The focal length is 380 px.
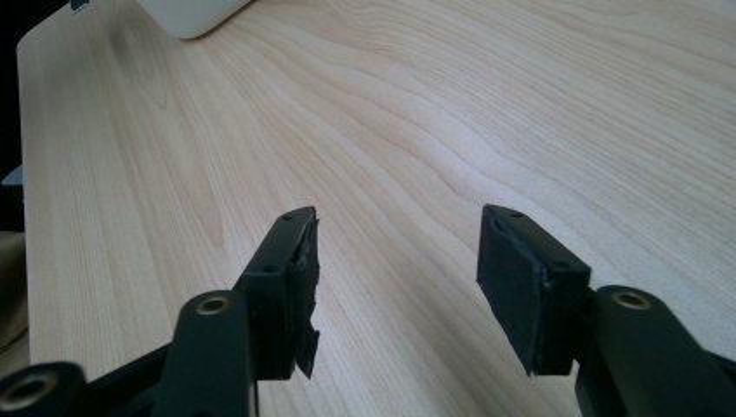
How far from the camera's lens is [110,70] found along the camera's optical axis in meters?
0.329

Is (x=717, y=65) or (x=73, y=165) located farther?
(x=73, y=165)

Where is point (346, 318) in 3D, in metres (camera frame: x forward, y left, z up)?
(0.158, 0.009, -0.046)

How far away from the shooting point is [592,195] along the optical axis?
0.151 m

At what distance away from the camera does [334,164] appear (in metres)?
0.200

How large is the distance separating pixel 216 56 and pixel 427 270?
0.780 ft

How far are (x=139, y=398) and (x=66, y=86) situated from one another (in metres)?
0.392

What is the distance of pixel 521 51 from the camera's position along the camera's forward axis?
0.647 ft

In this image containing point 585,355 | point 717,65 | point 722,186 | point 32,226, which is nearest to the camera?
point 585,355

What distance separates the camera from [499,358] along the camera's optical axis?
134 mm

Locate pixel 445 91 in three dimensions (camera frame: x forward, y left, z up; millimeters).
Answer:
(200, -41, 62)

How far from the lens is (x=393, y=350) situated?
146 mm

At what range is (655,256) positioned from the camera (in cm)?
13.5

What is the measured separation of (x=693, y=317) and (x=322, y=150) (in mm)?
170

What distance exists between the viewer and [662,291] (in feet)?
0.423

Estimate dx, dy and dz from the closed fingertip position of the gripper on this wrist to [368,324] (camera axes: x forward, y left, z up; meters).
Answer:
(0.042, 0.008, -0.041)

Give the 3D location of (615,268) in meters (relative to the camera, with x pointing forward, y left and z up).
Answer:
(0.137, -0.090, -0.022)

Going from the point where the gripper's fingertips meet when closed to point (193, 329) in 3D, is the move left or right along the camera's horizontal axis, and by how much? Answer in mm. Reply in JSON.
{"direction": "left", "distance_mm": 36}

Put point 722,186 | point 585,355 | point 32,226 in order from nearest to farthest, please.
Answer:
1. point 585,355
2. point 722,186
3. point 32,226

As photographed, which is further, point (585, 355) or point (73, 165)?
point (73, 165)

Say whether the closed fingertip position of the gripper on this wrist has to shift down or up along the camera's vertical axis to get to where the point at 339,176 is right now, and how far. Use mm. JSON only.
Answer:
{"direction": "up", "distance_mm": 23}

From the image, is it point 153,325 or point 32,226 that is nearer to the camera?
point 153,325

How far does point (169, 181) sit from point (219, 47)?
0.121 meters

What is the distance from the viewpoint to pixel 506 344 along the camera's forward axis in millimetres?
136

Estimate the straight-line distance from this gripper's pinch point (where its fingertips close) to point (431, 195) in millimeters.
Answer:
66

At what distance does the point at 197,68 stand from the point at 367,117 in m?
0.162

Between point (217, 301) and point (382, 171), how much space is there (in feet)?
0.430
